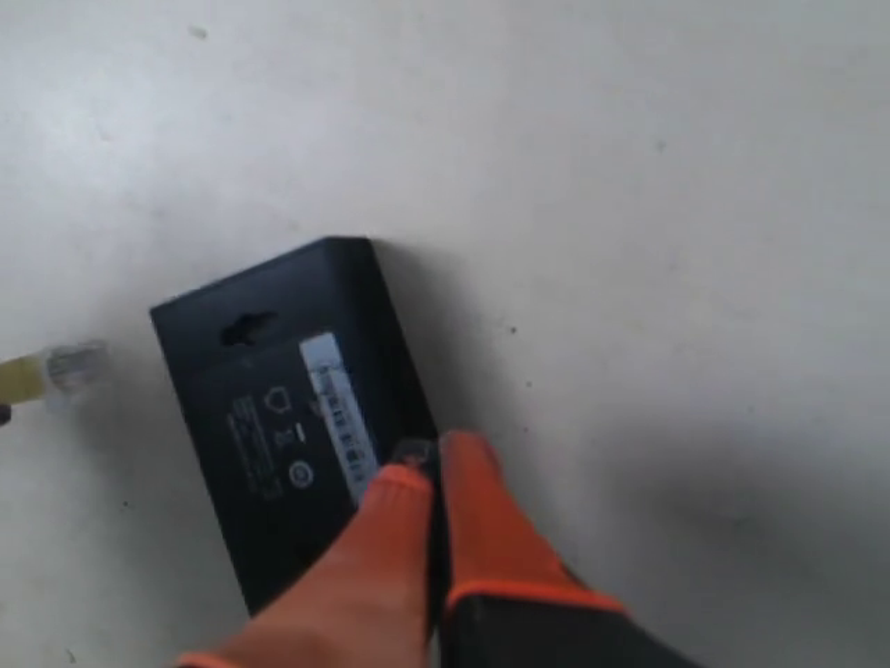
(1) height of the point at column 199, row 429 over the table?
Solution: 24 mm
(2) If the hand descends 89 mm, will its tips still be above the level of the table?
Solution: nope
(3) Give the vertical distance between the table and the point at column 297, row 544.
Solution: 24 mm
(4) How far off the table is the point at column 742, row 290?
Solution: 0 mm
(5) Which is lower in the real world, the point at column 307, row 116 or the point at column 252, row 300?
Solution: the point at column 307, row 116
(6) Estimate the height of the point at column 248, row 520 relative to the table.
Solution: 24 mm
